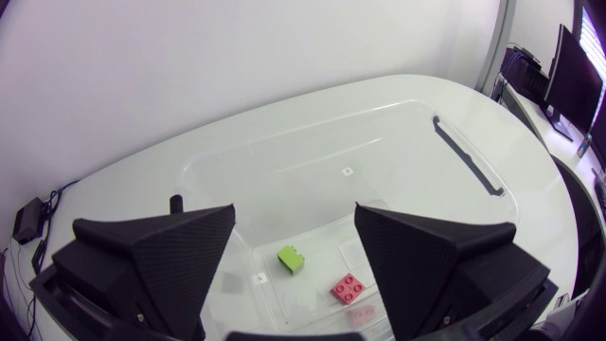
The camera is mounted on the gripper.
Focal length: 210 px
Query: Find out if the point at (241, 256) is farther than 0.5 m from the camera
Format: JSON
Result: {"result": false}
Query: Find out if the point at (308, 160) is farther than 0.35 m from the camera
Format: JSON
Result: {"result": false}
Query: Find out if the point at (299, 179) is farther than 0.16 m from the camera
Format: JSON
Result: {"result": true}
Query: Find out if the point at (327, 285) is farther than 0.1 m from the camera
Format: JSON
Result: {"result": true}
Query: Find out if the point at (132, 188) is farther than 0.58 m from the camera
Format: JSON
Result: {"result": false}
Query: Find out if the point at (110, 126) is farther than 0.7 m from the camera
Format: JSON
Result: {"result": false}
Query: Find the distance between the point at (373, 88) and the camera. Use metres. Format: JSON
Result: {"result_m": 0.572}
